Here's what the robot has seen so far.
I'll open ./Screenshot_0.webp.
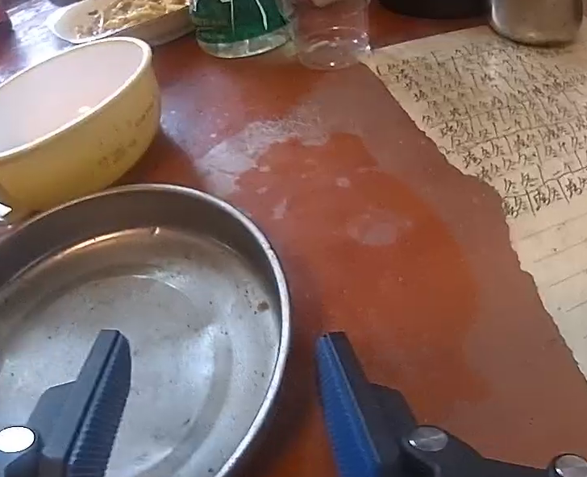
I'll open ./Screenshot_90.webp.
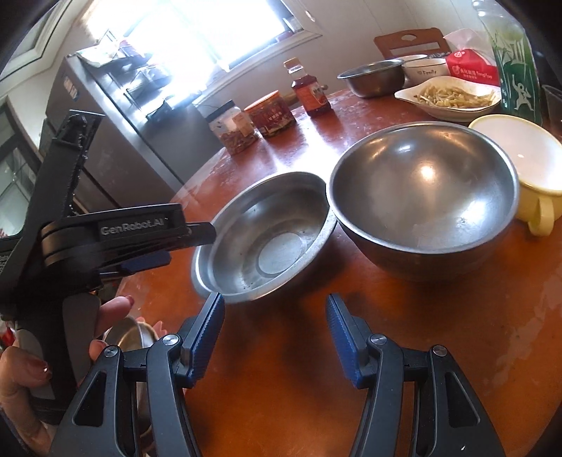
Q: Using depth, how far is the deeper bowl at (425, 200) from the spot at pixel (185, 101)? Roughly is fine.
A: approx. 47in
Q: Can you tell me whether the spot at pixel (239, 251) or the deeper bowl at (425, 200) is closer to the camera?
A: the deeper bowl at (425, 200)
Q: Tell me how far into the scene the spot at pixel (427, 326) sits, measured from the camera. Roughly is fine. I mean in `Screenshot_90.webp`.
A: approx. 4in
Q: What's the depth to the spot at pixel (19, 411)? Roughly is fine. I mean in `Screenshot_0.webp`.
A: approx. 6in
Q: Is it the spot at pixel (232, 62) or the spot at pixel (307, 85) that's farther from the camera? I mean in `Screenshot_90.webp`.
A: the spot at pixel (232, 62)
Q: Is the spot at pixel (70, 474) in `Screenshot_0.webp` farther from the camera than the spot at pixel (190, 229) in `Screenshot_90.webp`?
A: no
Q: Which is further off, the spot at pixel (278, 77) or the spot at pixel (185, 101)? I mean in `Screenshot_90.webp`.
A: the spot at pixel (278, 77)
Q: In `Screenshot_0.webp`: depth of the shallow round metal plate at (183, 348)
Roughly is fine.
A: approx. 6in
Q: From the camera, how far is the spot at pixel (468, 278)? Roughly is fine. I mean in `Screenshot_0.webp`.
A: approx. 6in
